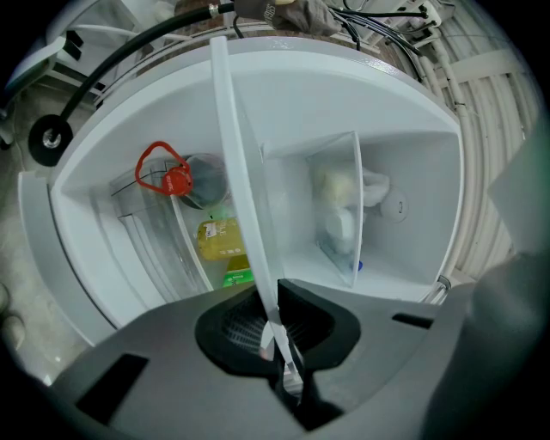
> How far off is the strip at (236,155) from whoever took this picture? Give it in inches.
The camera is 2.4 inches from the strip at (236,155).
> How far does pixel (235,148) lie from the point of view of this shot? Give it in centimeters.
Somewhere near 6.1 centimeters.
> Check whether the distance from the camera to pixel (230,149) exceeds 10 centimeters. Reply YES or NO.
NO
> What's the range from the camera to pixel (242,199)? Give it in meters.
0.066 meters.
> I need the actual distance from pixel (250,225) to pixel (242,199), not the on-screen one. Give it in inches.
That's roughly 0.6 inches.
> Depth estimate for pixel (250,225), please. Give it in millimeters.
I'd estimate 69 millimeters.
